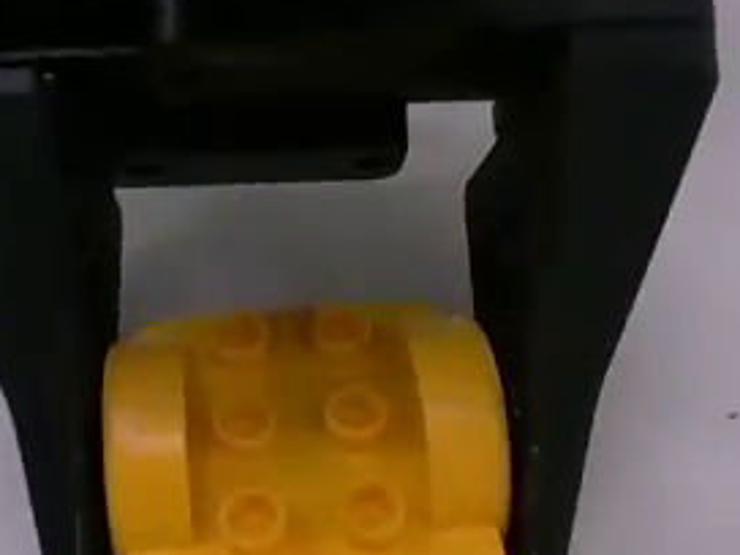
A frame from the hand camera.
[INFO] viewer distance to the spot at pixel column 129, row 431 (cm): 14.1
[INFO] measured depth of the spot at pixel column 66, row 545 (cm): 14.1
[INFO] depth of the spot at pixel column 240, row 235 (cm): 21.2
